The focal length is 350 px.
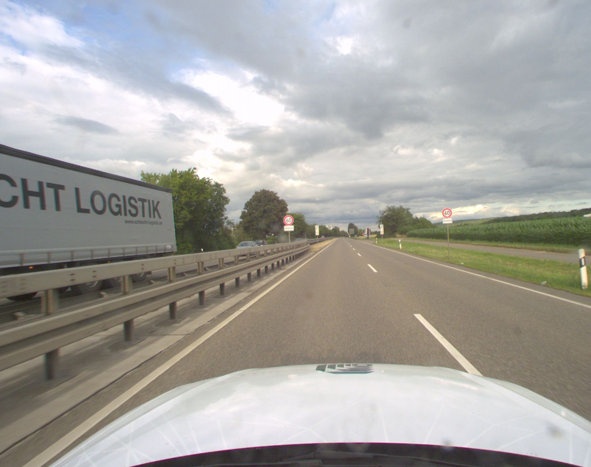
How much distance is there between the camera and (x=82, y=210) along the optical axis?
37.8 feet

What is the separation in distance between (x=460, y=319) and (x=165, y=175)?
3736cm

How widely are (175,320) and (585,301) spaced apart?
27.3 feet

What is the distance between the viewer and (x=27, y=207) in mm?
9697

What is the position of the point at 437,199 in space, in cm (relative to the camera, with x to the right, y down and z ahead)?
(877, -206, 2023)

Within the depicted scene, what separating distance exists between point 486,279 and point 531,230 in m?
18.7

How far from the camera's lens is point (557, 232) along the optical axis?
21.4 metres

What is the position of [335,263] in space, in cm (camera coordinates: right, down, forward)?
(226, 163, 1870)

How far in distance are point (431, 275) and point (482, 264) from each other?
16.8 ft

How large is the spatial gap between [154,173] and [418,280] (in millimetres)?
33636

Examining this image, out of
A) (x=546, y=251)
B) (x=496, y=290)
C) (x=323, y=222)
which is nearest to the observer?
(x=496, y=290)

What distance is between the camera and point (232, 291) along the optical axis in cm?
1010

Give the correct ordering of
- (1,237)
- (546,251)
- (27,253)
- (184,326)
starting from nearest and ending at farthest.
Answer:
(184,326)
(1,237)
(27,253)
(546,251)

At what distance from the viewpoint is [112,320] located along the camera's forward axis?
4463 millimetres

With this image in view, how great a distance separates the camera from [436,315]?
20.2 feet

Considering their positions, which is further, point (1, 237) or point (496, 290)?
point (1, 237)

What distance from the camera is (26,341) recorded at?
11.4 ft

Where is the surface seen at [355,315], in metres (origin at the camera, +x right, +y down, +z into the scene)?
(1.18, 1.54, 6.47)

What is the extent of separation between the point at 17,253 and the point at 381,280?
32.4ft

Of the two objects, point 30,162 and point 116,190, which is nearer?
point 30,162

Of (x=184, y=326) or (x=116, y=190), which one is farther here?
(x=116, y=190)

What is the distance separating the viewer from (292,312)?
707 centimetres

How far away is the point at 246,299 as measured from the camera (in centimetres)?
865
